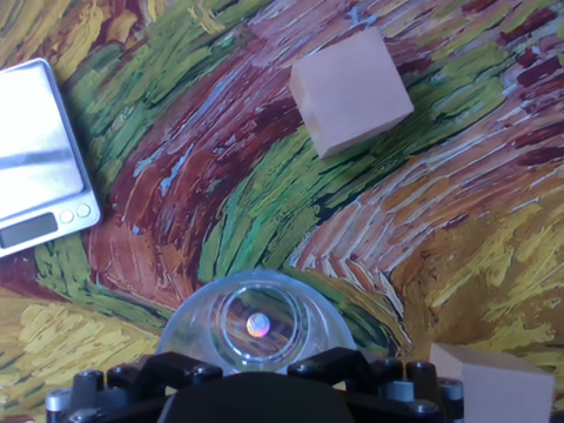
[INFO] lens-to-spot at pixel [510, 250] distance: 0.392 meters.
[INFO] the spot at pixel [456, 94] depth from viewpoint: 0.394 meters.
[INFO] d(the spot at pixel [244, 80], the spot at pixel [14, 364]): 0.264 meters.
[INFO] depth reading for the spot at pixel [244, 80]: 0.389 meters.
[INFO] the spot at pixel [14, 364] range from camera: 0.378 meters.
[INFO] Distance (the spot at pixel [465, 106], the spot at pixel [456, 94]): 0.011 meters.
